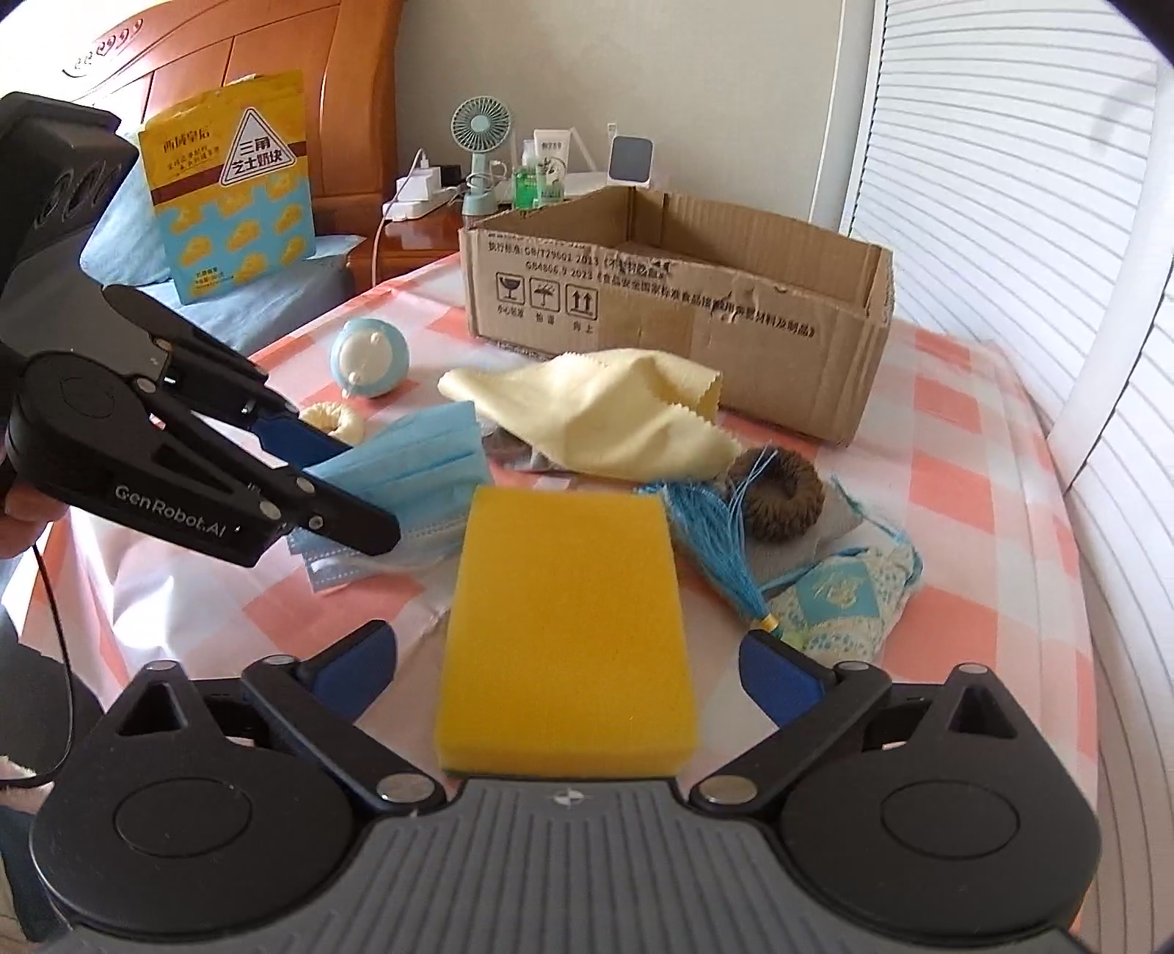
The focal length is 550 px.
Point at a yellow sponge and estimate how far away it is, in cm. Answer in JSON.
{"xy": [564, 677], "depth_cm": 14.3}
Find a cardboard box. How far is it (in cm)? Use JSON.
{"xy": [776, 303], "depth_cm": 24.0}
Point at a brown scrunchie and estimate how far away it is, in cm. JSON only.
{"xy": [784, 498], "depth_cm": 20.7}
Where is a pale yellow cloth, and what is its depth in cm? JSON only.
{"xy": [625, 412], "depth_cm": 23.2}
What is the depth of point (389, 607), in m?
0.195
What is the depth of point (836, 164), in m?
0.799
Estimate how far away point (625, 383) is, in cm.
23.0
